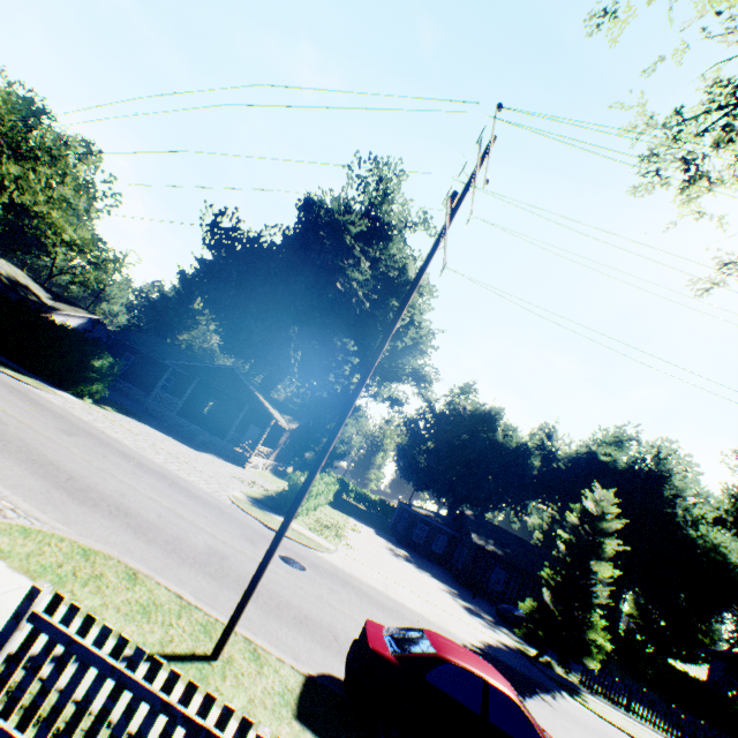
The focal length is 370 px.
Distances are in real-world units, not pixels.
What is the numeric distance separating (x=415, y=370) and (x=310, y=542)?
121 ft

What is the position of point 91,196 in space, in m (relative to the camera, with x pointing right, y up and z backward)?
(-58.06, 36.09, -77.25)

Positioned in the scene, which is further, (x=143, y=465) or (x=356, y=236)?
(x=356, y=236)

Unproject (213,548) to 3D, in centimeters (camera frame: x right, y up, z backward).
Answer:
(-437, -505, -1040)

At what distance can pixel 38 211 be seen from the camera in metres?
59.4

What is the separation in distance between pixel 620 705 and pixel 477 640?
26.6 ft

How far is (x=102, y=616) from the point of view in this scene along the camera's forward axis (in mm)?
5434

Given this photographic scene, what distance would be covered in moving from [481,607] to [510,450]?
3034 cm

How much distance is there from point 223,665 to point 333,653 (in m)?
3.33

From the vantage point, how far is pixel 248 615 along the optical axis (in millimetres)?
7891

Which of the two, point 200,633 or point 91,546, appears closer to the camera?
point 200,633

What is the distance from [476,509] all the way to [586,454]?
83.5 ft

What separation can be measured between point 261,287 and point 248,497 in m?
19.8

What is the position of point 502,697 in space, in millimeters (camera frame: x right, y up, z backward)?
(2271, -5595, -6293)

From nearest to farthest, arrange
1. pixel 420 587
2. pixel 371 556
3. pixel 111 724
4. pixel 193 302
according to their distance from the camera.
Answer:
1. pixel 111 724
2. pixel 420 587
3. pixel 371 556
4. pixel 193 302

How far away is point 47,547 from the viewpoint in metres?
6.35

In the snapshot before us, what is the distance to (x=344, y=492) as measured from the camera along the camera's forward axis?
57.2 meters

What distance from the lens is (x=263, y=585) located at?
32.0 ft

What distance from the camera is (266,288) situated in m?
33.1

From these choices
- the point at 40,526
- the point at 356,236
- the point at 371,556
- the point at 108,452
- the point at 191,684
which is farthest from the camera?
the point at 356,236

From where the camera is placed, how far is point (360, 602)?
488 inches

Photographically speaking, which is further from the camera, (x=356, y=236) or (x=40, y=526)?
(x=356, y=236)

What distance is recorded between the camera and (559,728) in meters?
10.8
